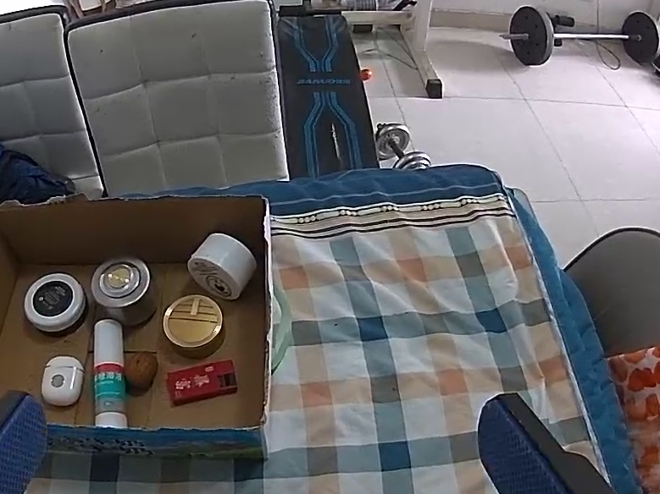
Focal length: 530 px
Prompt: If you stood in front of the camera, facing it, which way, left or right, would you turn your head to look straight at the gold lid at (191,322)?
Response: Right.

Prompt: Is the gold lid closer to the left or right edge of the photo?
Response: Left.

